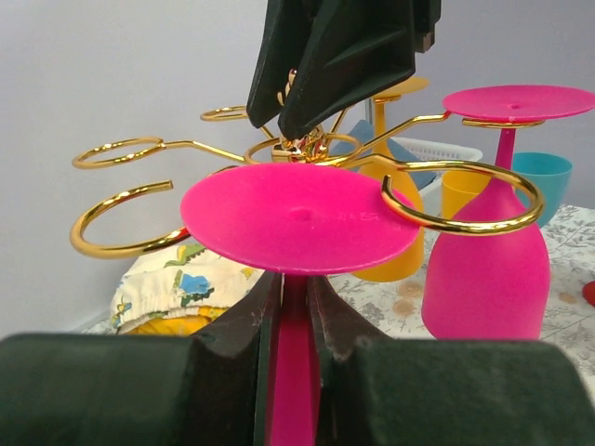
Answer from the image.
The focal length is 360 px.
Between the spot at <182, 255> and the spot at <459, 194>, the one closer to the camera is the spot at <459, 194>.
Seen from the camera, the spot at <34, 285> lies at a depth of 51.2 cm.
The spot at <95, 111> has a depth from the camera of 50.3 cm.
